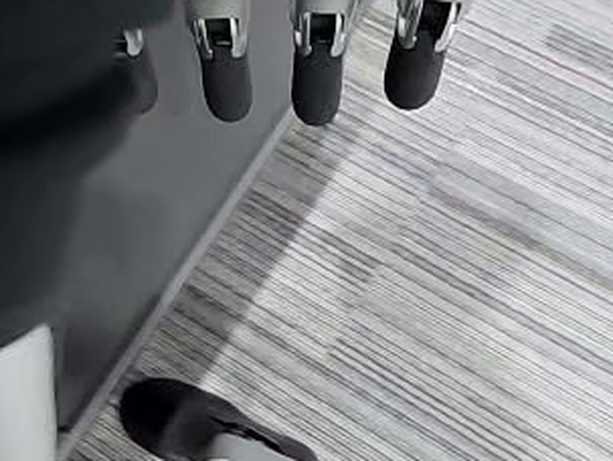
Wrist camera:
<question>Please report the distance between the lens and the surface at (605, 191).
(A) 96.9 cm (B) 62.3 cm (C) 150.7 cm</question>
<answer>(B)</answer>
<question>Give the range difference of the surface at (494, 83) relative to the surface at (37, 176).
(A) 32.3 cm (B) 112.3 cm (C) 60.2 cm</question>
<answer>(C)</answer>
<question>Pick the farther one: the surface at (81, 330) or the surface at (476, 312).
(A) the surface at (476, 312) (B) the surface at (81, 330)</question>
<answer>(A)</answer>
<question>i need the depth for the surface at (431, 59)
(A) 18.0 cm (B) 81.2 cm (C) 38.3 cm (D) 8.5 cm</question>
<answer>(A)</answer>
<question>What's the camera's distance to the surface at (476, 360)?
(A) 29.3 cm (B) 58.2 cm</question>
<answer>(B)</answer>
